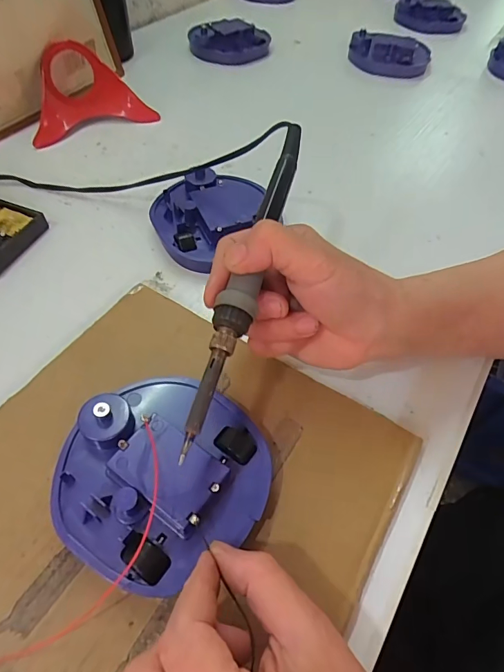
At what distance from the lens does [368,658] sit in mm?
201

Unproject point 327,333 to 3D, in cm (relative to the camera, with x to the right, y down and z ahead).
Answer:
(4.3, -0.1, 24.6)

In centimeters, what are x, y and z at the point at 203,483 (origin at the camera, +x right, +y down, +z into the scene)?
(-2.4, 7.4, 21.4)

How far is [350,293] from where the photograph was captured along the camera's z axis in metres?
0.220

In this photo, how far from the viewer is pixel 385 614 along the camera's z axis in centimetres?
21.2

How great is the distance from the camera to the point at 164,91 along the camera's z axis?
0.610 m

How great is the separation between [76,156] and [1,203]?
103 mm

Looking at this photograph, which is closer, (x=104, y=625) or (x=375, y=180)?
(x=104, y=625)

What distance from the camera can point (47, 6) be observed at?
42.8cm

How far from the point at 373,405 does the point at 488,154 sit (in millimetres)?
393

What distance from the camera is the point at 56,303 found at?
318mm

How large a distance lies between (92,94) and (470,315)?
436mm

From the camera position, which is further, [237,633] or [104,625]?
[104,625]

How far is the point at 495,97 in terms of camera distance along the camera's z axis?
1.801ft

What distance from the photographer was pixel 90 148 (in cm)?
43.3

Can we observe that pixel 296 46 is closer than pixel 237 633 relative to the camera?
No

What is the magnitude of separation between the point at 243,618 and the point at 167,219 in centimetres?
28.8

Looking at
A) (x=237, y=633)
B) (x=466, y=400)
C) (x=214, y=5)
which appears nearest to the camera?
(x=237, y=633)

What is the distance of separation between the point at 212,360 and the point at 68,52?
44.6 centimetres

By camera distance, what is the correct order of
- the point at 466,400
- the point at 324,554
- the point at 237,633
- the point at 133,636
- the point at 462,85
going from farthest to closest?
the point at 462,85, the point at 466,400, the point at 324,554, the point at 133,636, the point at 237,633

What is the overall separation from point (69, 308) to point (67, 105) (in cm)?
27.5

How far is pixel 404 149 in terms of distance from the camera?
0.476m

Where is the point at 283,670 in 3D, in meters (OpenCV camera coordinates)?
(0.011, 0.120, 0.153)
